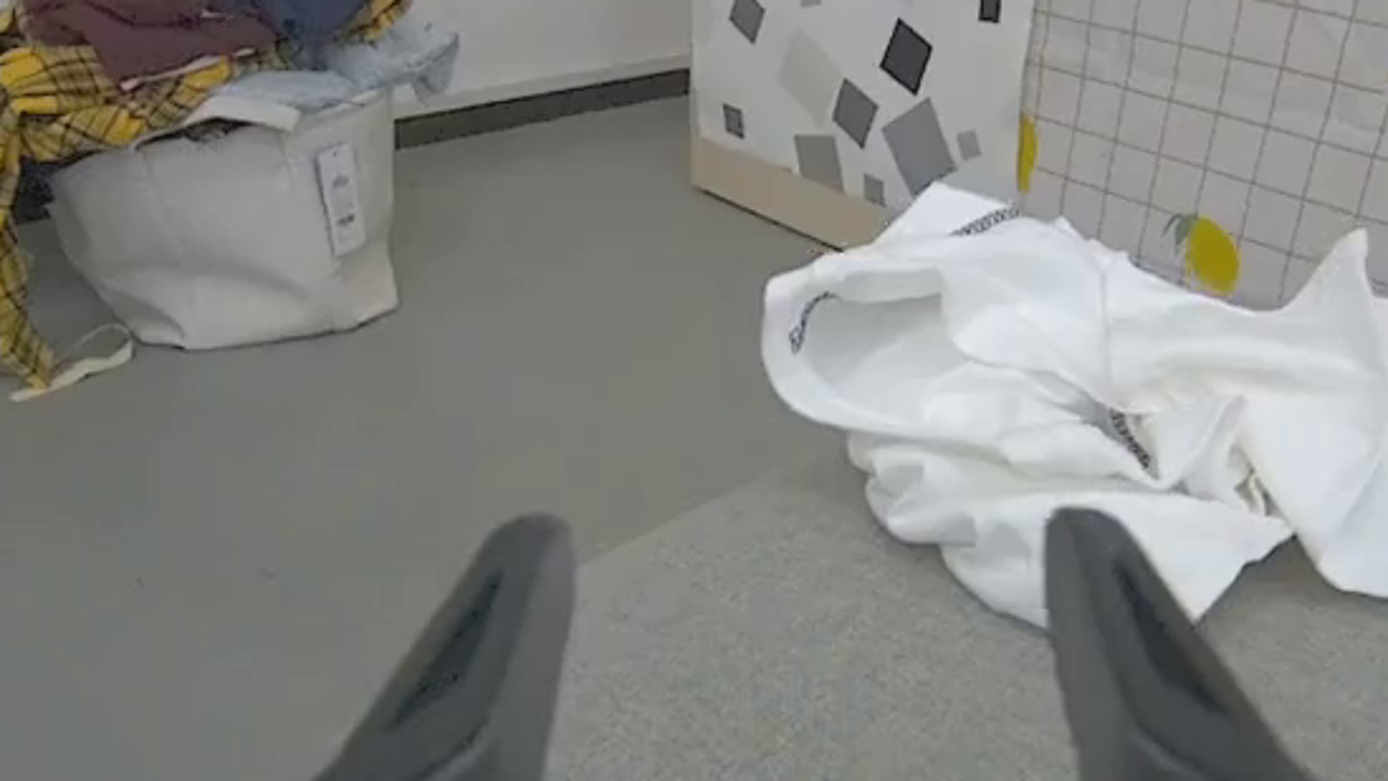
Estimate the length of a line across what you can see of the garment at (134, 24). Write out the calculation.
True span ≈ 21.1 cm
Opposite edges: (20, 0), (255, 50)
Span in pixels = √((255 - 20)² + (50 - 0)²) = 240 px
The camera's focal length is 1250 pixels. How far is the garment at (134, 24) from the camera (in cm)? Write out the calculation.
Depth = focal length × true span / span in pixels = 1250 × 21.1 / 240 = 109.9 cm
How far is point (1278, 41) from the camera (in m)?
1.064
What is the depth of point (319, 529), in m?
1.076
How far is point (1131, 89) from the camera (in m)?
1.184
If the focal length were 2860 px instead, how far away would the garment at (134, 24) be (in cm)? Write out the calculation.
Depth = focal length × true span / span in pixels = 2860 × 21.1 / 240 = 251.4 cm
